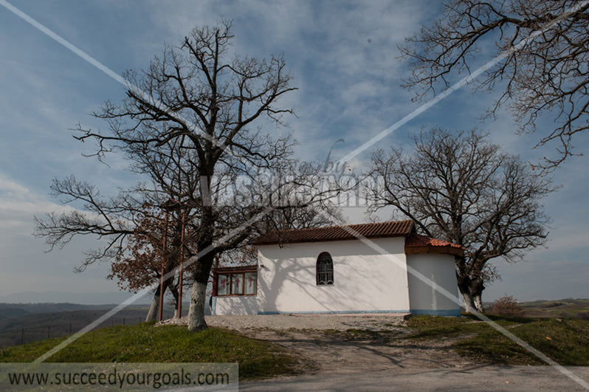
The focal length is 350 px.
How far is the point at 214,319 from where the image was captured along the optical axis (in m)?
18.1

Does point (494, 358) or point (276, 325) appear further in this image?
point (276, 325)

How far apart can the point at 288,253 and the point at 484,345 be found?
12.4 m

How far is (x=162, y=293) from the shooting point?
1870cm

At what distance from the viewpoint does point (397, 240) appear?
19344 mm

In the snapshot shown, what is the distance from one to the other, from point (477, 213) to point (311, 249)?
42.5ft

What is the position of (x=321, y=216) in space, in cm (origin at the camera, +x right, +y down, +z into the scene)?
(263, 202, 3441)

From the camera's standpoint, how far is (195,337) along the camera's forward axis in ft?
35.3

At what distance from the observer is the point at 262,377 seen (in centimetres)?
810

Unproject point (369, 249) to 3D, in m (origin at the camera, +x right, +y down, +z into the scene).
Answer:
(4.21, 2.99, 19.83)

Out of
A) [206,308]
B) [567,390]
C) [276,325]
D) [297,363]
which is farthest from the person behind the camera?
[206,308]

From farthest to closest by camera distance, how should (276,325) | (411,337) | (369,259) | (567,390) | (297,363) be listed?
1. (369,259)
2. (276,325)
3. (411,337)
4. (297,363)
5. (567,390)

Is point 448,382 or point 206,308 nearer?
point 448,382

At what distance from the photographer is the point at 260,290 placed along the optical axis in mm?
21656

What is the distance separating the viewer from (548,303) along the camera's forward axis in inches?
2714

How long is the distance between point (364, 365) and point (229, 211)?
6.80 meters

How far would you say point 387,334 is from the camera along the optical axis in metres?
13.8

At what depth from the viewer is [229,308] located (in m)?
22.0

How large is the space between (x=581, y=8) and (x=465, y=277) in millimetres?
21181

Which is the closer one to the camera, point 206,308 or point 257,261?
point 257,261

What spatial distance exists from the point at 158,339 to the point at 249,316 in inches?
356

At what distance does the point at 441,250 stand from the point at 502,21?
13666 mm

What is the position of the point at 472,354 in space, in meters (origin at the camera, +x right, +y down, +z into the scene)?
(5.24, 4.69, 10.41)
